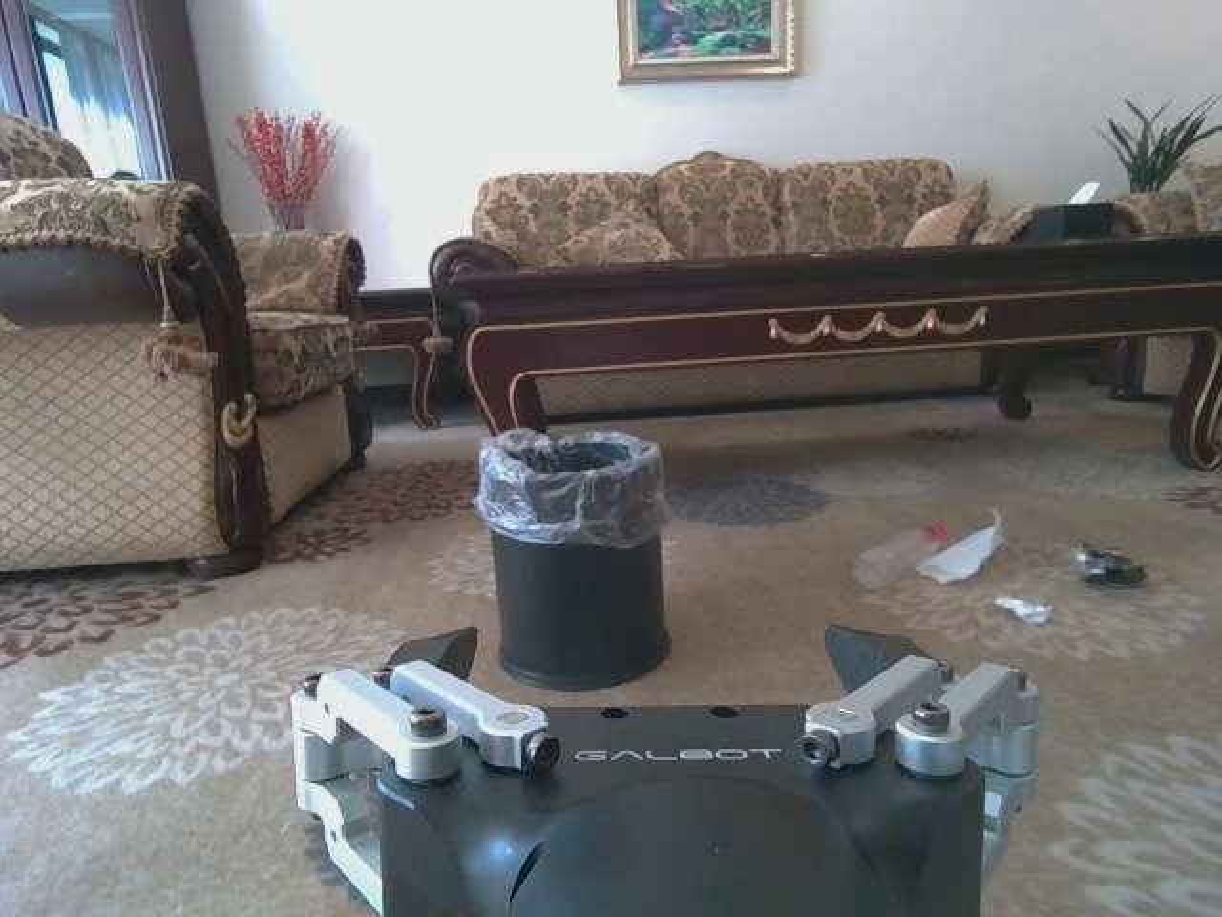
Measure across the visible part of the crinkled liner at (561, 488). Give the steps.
True span: about 22.0 cm
Opposite edges: (480, 487), (663, 491)
Span in the image = sqrt((663 - 480)^2 + (491 - 487)^2) = 183 px
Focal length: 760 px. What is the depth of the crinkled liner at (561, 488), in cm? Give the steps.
Depth = focal length * true span / span in the image = 760 * 22.0 / 183 = 91.4 cm
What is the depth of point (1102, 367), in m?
2.657
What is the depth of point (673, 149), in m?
3.418
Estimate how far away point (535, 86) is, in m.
3.316
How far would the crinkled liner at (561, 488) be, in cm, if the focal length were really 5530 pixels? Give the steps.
Depth = focal length * true span / span in the image = 5530 * 22.0 / 183 = 664.8 cm
